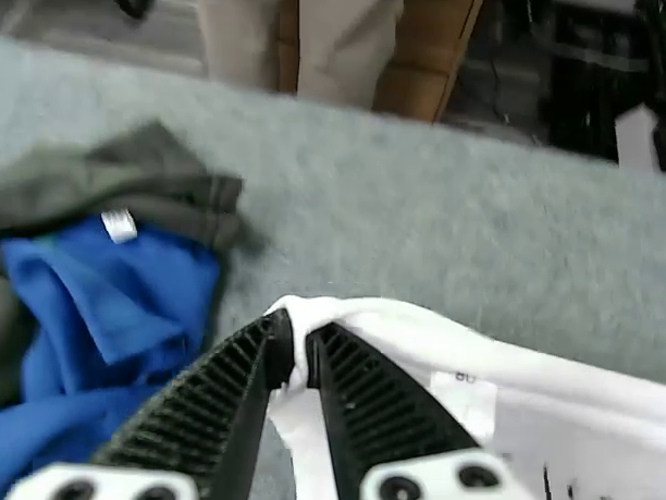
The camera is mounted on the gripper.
Give me the depth of point (291, 174). Round it.
Answer: 35 centimetres.
Give me the depth of point (197, 415). Round it.
Answer: 9 centimetres.
Give me the depth of point (164, 485). Round it.
Answer: 7 centimetres.
Give me the depth of point (130, 28). Round it.
Answer: 133 centimetres.
